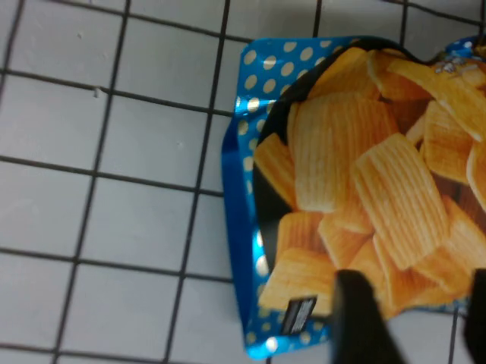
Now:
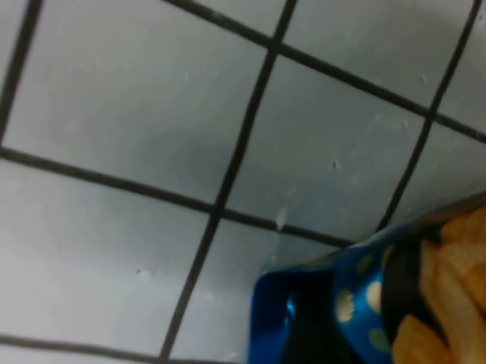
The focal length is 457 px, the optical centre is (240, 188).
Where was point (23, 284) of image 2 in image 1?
[134, 169]
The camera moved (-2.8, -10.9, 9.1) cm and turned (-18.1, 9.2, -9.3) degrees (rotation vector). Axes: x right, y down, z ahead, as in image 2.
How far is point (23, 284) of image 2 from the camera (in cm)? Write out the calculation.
In image 1: (134, 169)
Lens distortion: small
Without the rotation = (134, 169) rotated by (18.1, -9.2, 9.3) degrees = (59, -14)
Disparity in y = -14 - 284 = -298 px
Pixels from centre = -14 - 188 = -202 px
Depth = (focal length * move down - pixels from centre * move ahead) / disparity = (457 * (-10.9) - (-202) * 9.1) / (-298) = (-4981.3 - (-1838.2)) / (-298) = -3143.1 / (-298) = 10.5 cm
